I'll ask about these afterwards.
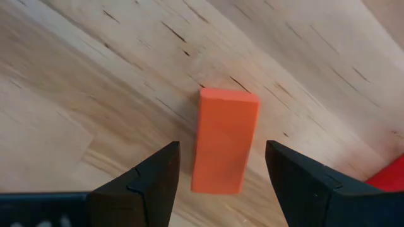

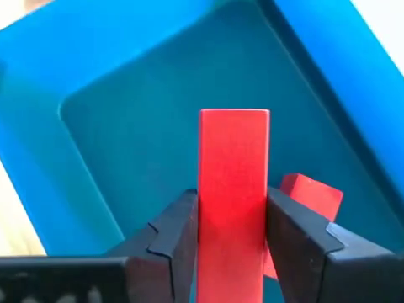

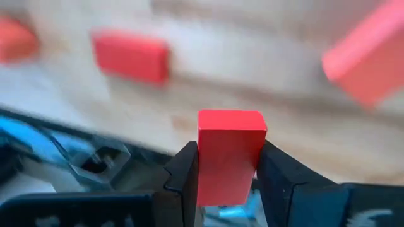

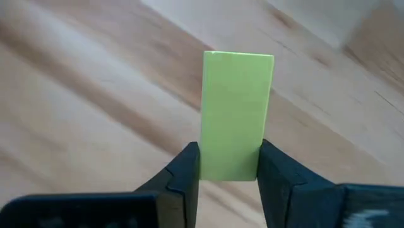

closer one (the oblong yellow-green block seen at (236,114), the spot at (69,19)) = the oblong yellow-green block seen at (236,114)
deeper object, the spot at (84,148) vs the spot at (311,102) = the spot at (84,148)
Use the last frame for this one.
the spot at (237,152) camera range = 94 mm
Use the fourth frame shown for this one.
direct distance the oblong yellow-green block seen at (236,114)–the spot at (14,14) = 183 mm
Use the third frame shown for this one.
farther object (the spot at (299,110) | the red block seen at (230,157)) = the spot at (299,110)
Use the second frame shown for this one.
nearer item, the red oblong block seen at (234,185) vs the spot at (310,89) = the red oblong block seen at (234,185)
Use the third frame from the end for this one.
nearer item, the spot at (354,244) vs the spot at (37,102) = the spot at (354,244)
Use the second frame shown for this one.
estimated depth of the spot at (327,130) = 191 mm
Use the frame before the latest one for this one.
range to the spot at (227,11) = 135 mm
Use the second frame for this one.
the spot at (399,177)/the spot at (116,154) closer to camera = the spot at (399,177)
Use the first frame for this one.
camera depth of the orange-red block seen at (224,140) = 104 mm
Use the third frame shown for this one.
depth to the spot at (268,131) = 173 mm
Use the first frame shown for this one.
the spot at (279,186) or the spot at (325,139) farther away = the spot at (325,139)
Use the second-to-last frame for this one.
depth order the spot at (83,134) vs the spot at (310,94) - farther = the spot at (83,134)
